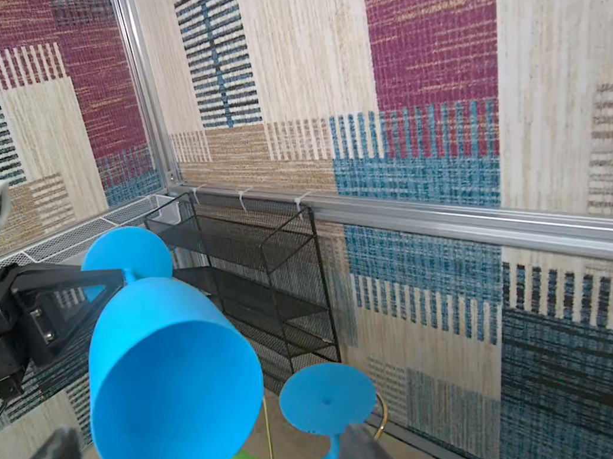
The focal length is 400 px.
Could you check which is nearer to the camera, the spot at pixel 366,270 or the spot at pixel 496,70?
spot at pixel 496,70
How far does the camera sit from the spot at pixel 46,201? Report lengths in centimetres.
67.6
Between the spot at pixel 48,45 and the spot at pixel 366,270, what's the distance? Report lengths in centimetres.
68.3
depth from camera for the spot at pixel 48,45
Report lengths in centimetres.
65.0
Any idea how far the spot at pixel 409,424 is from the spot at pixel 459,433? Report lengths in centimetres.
8.1
